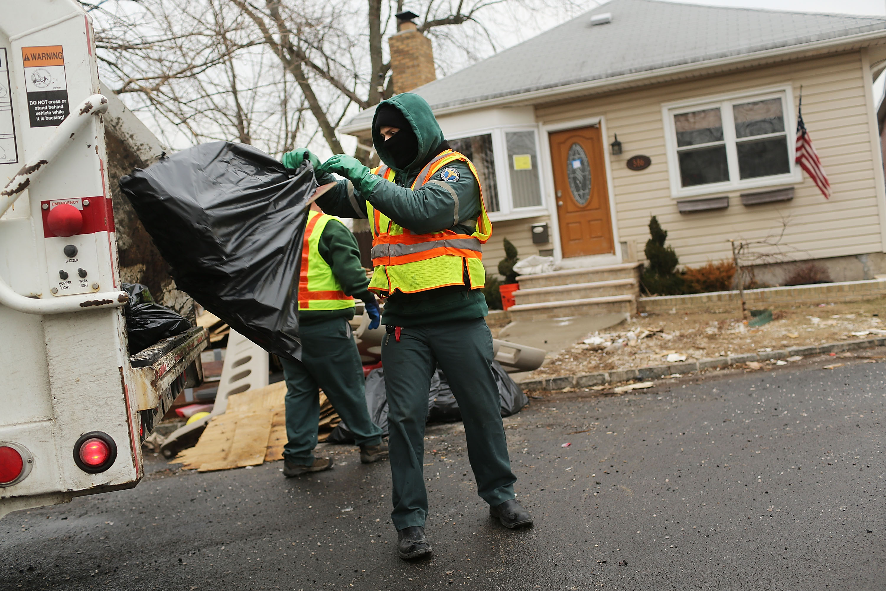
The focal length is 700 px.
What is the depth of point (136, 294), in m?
3.600
